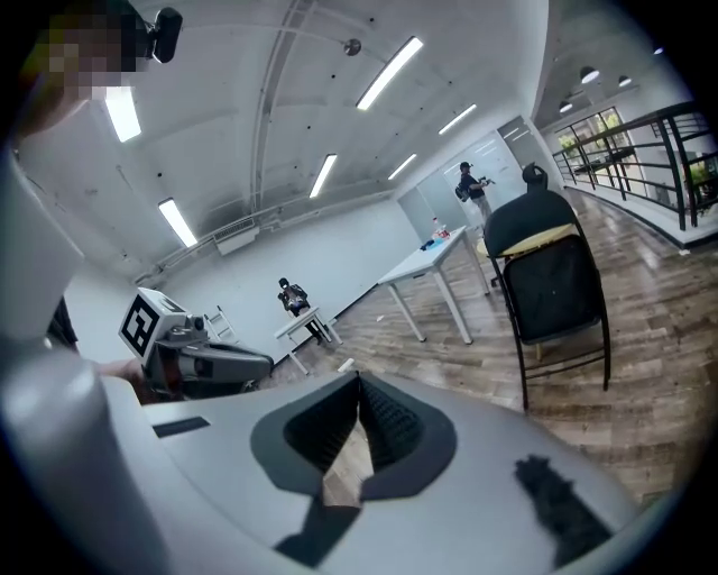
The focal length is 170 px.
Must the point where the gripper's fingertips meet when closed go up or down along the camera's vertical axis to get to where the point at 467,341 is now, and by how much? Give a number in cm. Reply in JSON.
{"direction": "down", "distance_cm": 37.6}

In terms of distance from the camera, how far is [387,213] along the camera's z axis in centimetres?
608.2

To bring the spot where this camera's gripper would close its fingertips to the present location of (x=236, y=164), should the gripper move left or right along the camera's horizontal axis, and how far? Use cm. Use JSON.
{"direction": "left", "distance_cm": 211.8}

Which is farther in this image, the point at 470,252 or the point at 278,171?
the point at 278,171

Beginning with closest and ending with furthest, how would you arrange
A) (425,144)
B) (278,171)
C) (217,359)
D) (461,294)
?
1. (217,359)
2. (461,294)
3. (278,171)
4. (425,144)

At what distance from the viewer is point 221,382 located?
138mm

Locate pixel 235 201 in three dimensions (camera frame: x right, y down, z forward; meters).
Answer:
(-2.666, -1.811, 2.790)

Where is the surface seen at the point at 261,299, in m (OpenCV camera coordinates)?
(-2.392, 0.257, 3.642)

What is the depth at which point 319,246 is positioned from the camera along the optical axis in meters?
4.59

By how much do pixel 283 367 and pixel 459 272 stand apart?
151.85 inches

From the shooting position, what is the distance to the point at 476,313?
57.14 inches

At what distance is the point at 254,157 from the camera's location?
199.0 centimetres

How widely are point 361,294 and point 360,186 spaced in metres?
3.84

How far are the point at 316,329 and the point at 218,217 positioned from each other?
3.32m

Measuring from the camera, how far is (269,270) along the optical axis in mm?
3856

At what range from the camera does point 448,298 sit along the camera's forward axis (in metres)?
1.13

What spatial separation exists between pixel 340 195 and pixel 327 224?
1100mm

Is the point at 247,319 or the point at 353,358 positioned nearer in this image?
the point at 353,358

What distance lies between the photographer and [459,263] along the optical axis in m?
2.94

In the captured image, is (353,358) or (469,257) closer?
(353,358)

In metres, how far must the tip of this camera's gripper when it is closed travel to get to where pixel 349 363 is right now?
2.12

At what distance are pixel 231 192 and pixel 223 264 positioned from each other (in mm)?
1714

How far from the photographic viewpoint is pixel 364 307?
402.1 cm

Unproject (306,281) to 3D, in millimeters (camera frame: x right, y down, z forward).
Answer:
(-1456, -184, 4243)

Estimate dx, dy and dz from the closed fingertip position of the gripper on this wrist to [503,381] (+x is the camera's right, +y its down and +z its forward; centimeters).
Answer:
(83.8, 49.8, 64.6)

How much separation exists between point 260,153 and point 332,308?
12.203 feet

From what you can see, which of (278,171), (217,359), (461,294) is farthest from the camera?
(278,171)
